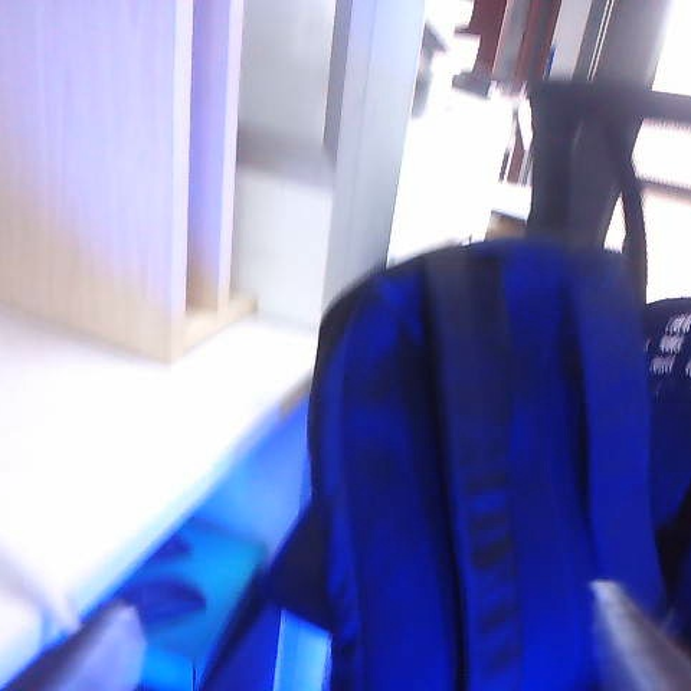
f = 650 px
The backpack @ column 485, row 461 is to the right of the end effector, true? Return a boolean. -> True
Is the gripper going to be short of the backpack @ column 485, row 461 even after moving 10 centimeters in the direction it points? Return a boolean. -> True
